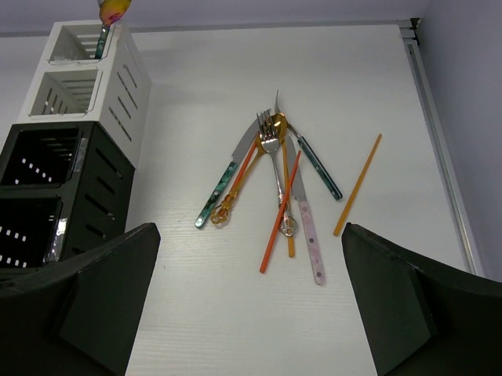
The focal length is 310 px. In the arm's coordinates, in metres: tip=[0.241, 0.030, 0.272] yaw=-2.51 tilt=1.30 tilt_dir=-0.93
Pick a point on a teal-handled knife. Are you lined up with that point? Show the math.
Teal-handled knife: pixel (239, 153)
Going straight down, the gripper lands at: (261, 294)
Error right in the image ≈ -0.031 m
Error up in the image ≈ 0.212 m
Image right, in the arm's axes = (cos(yaw), sin(yaw)) = (cos(-2.51), sin(-2.51)) = (-0.807, -0.590)
Image up, in the arm's axes = (-sin(yaw), cos(yaw)) = (0.590, -0.807)
Move = error right * image right + error up * image up = -0.031 * (-0.807, -0.590) + 0.212 * (0.590, -0.807) = (0.150, -0.153) m
Goal = tip + move = (0.241, 0.030) + (0.150, -0.153) = (0.391, -0.123) m
Length of the move = sqrt(0.150^2 + (-0.153)^2) = 0.214 m
Lined up (within 0.02 m)? 0.214 >= 0.02, so no
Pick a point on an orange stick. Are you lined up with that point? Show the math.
Orange stick: pixel (295, 168)
Going straight down, the gripper lands at: (261, 294)
Error right in the image ≈ 0.054 m
Error up in the image ≈ 0.180 m
Image right, in the arm's axes = (cos(yaw), sin(yaw)) = (cos(-2.51), sin(-2.51)) = (-0.807, -0.590)
Image up, in the arm's axes = (-sin(yaw), cos(yaw)) = (0.590, -0.807)
Move = error right * image right + error up * image up = 0.054 * (-0.807, -0.590) + 0.180 * (0.590, -0.807) = (0.063, -0.177) m
Goal = tip + move = (0.241, 0.030) + (0.063, -0.177) = (0.304, -0.147) m
Length of the move = sqrt(0.063^2 + (-0.177)^2) = 0.188 m
Lined up (within 0.02 m)? 0.188 >= 0.02, so no
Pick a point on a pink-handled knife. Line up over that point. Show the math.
Pink-handled knife: pixel (299, 189)
Going straight down, the gripper lands at: (261, 294)
Error right in the image ≈ 0.058 m
Error up in the image ≈ 0.146 m
Image right, in the arm's axes = (cos(yaw), sin(yaw)) = (cos(-2.51), sin(-2.51)) = (-0.807, -0.590)
Image up, in the arm's axes = (-sin(yaw), cos(yaw)) = (0.590, -0.807)
Move = error right * image right + error up * image up = 0.058 * (-0.807, -0.590) + 0.146 * (0.590, -0.807) = (0.039, -0.152) m
Goal = tip + move = (0.241, 0.030) + (0.039, -0.152) = (0.280, -0.122) m
Length of the move = sqrt(0.039^2 + (-0.152)^2) = 0.157 m
Lined up already (within 0.02 m)? 0.157 >= 0.02, so no
